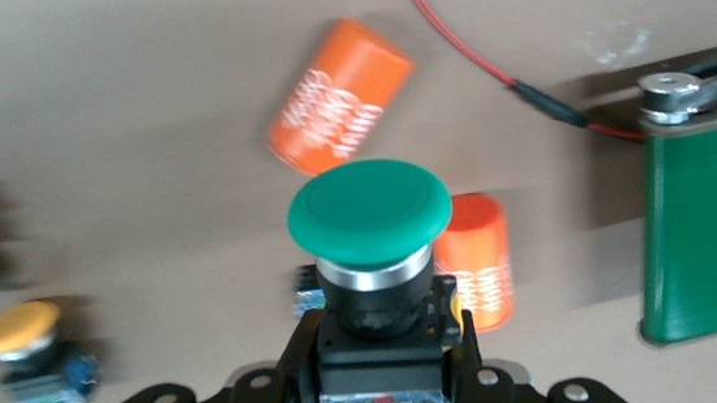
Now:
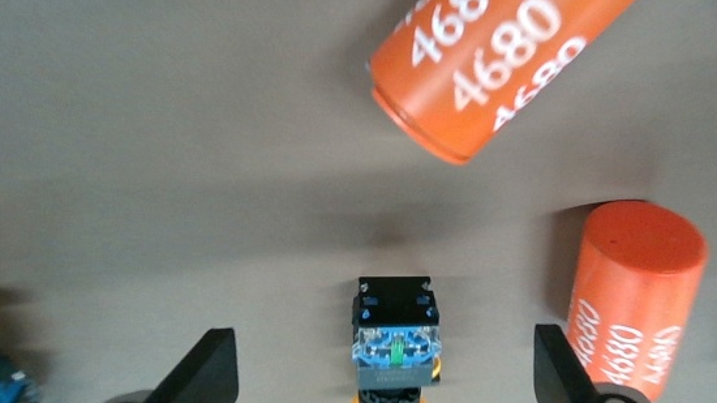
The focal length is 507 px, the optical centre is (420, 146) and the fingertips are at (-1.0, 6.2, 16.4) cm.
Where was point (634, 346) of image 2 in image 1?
[472, 283]
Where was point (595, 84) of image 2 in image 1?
[415, 123]
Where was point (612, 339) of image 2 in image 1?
[459, 281]
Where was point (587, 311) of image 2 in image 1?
[443, 264]
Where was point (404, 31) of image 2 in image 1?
[281, 112]
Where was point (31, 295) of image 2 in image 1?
[92, 299]
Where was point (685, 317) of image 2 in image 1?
[499, 261]
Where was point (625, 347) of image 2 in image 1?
[467, 285]
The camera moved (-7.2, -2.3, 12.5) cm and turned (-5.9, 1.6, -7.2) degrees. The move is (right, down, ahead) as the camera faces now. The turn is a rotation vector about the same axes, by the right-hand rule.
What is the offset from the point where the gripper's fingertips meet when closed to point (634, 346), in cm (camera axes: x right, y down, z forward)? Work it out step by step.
In image 1: (472, 283)
Lens distortion: small
With the camera's turn undone = (472, 283) rotated by (5.9, -1.6, 7.2) degrees = (443, 233)
Disparity in x = 443 - 634 = -191 px
Pixels from centre = 443 - 420 = 23 px
Depth = (focal length × move right - pixels from centre × move ahead) / disparity = (507 × (-7.2) - 23 × 12.5) / (-191) = (-3650.4 - 287.5) / (-191) = -3937.9 / (-191) = 20.6 cm
Right of the camera = (x - centre x) × depth / focal length = (634 - 420) × 20.6 / 507 = 8.7 cm
Down from the camera = (y - centre y) × depth / focal length = (346 - 146) × 20.6 / 507 = 8.1 cm
From the fingertips = (right, down, depth) - fingertips = (8.7, 8.1, 20.6) - (-1.0, 6.2, 16.4) = (9.7, 1.9, 4.2) cm
Between the fingers? no
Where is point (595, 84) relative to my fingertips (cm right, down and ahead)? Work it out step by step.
In image 1: (415, 123)
Lens distortion: small
With the camera's turn undone = (415, 123) rotated by (5.9, -1.6, 7.2) degrees = (407, 69)
Disparity in x = 407 - 595 = -188 px
Pixels from centre = 407 - 420 = -13 px
Depth = (focal length × move right - pixels from centre × move ahead) / disparity = (507 × (-7.2) - (-13) × 12.5) / (-188) = (-3650.4 - (-162.5)) / (-188) = -3487.9 / (-188) = 18.6 cm
Right of the camera = (x - centre x) × depth / focal length = (595 - 420) × 18.6 / 507 = 6.4 cm
Down from the camera = (y - centre y) × depth / focal length = (84 - 146) × 18.6 / 507 = -2.3 cm
From the fingertips = (right, down, depth) - fingertips = (6.4, -2.3, 18.6) - (-1.0, 6.2, 16.4) = (7.4, -8.5, 2.2) cm
Between the fingers? no
